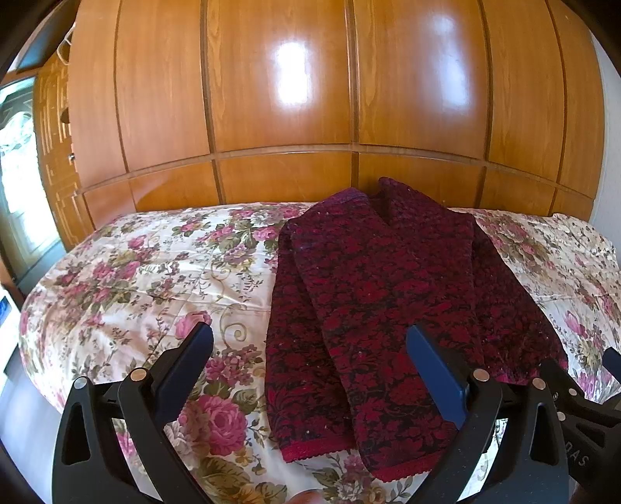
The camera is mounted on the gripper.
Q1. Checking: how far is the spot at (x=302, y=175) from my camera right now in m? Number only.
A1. 0.615

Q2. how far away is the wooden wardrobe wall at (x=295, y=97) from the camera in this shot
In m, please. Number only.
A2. 0.497

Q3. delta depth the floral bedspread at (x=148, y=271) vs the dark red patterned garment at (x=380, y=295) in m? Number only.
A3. 0.147

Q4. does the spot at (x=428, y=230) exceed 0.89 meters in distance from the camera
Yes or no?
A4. no

